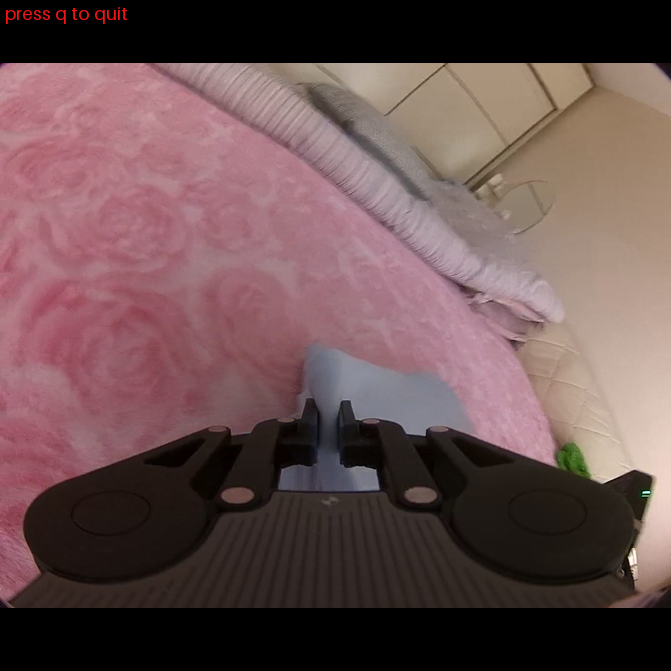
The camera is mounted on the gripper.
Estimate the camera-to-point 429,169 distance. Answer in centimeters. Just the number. 193.7
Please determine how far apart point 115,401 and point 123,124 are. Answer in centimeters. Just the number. 34.6
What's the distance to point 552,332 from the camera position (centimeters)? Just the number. 106.5
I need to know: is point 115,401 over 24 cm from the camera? No
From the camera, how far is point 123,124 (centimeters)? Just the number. 25.9
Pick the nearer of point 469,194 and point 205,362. point 205,362
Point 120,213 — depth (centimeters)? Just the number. 19.7
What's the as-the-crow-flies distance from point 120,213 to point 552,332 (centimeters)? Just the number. 140.4
